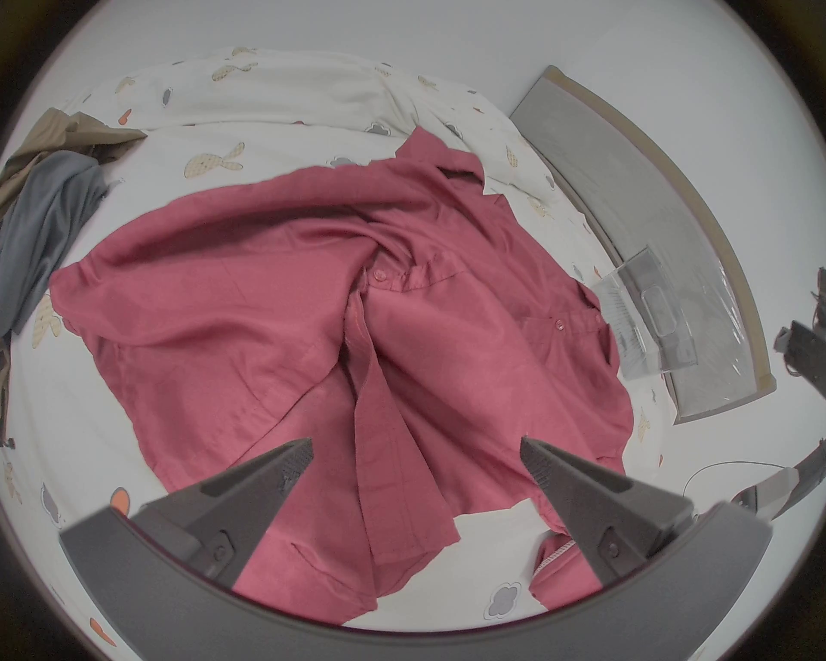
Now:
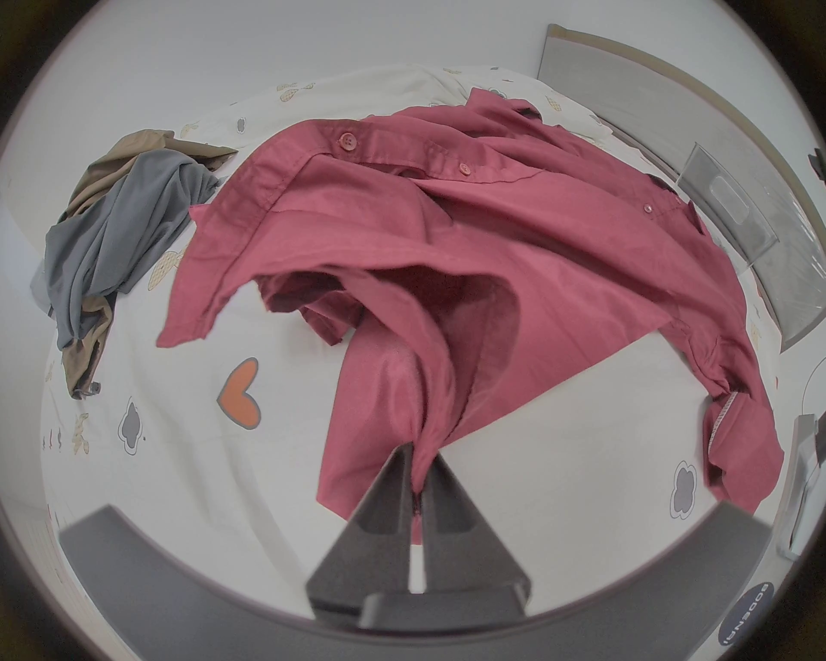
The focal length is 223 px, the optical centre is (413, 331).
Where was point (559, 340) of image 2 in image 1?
[380, 521]
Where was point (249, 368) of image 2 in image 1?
[123, 498]
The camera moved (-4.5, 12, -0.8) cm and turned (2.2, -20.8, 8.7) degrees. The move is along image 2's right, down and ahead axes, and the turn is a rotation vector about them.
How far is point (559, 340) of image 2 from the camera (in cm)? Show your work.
Same point in image 1: (380, 521)
Lens distortion: too large to triangulate
Depth ≈ 11.5 cm
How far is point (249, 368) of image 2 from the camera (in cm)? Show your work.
Same point in image 1: (123, 498)
Lens distortion: too large to triangulate
Depth ≈ 11.4 cm
